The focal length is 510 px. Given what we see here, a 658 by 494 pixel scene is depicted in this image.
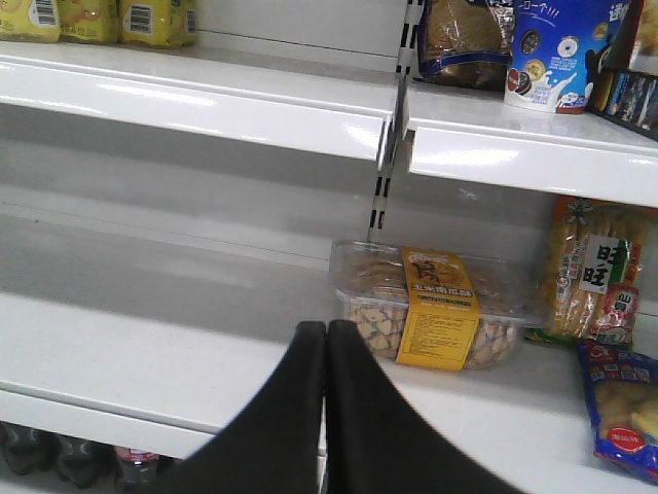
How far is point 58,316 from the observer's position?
1.936ft

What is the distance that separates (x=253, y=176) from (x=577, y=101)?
17.84 inches

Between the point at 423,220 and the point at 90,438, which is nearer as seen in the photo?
the point at 90,438

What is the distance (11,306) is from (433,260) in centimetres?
50.1

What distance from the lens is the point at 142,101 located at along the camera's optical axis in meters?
0.345

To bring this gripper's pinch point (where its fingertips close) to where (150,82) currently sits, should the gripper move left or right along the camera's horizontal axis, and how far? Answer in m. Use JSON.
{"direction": "left", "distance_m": 0.121}

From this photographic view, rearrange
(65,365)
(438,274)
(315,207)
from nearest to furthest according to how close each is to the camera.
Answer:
(65,365), (438,274), (315,207)

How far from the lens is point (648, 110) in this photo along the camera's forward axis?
0.347m

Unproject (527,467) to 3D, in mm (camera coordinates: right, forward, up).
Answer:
(178, 455, -210)

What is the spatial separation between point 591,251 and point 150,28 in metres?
0.576

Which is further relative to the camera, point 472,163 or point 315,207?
point 315,207

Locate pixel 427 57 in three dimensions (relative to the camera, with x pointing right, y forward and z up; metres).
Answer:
(0.106, 0.546, 0.188)

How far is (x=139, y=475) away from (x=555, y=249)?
61.5 centimetres

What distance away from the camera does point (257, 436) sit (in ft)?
0.232

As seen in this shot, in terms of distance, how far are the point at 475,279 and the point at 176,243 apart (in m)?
0.464

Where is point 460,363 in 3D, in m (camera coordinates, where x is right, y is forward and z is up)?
(0.145, 0.559, -0.145)

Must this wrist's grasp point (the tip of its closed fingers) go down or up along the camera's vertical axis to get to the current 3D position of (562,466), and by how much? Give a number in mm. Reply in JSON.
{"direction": "down", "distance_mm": 182}

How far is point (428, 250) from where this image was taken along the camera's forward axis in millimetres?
648

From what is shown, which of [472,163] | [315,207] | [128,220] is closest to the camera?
[472,163]

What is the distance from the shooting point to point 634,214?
2.063ft

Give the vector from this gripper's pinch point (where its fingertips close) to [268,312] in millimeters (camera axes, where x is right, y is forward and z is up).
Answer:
(-76, 529, -73)

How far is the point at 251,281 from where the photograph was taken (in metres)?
0.719

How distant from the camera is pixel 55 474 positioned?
0.745 m

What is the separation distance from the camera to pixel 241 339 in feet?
1.935

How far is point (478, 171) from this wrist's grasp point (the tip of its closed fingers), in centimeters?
21.5

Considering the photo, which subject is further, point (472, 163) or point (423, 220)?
point (423, 220)

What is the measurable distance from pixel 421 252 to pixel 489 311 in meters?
0.133
